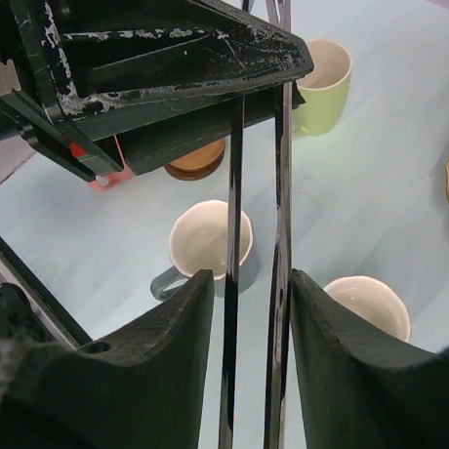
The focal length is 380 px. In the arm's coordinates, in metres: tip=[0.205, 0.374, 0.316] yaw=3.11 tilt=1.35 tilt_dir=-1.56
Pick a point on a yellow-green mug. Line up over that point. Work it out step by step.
Yellow-green mug: at (323, 100)
Where the gripper would land: (299, 372)
Error right in the picture ~ 0.050 m
Error up in the picture ~ 0.290 m
Picture right, in the arm's axes = (cos(yaw), sin(yaw)) = (cos(3.11), sin(3.11)) = (-1.000, 0.032)
Picture up, in the arm's axes = (-sin(yaw), cos(yaw)) = (-0.032, -1.000)
Move = error right * picture right + error up * picture up = 0.050 * (-1.000, 0.032) + 0.290 * (-0.032, -1.000) = (-0.059, -0.288) m
Goal = tip + move = (0.205, 0.374) + (-0.059, -0.288) = (0.146, 0.086) m
Distance to move = sqrt((-0.059)**2 + (-0.288)**2) = 0.294 m
Lined up before the move (within 0.02 m)? 0.294 >= 0.02, so no
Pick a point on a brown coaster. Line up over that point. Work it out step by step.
Brown coaster: at (200, 163)
Where the gripper would land: (299, 372)
Error right in the picture ~ -0.113 m
Error up in the picture ~ 0.260 m
Picture right, in the arm's axes = (cos(yaw), sin(yaw)) = (cos(3.11), sin(3.11)) = (-1.000, 0.032)
Picture up, in the arm's axes = (-sin(yaw), cos(yaw)) = (-0.032, -1.000)
Move = error right * picture right + error up * picture up = -0.113 * (-1.000, 0.032) + 0.260 * (-0.032, -1.000) = (0.105, -0.264) m
Goal = tip + move = (0.205, 0.374) + (0.105, -0.264) = (0.310, 0.110) m
Distance to move = sqrt(0.105**2 + (-0.264)**2) = 0.284 m
Lined up before the move (within 0.02 m)? 0.284 >= 0.02, so no
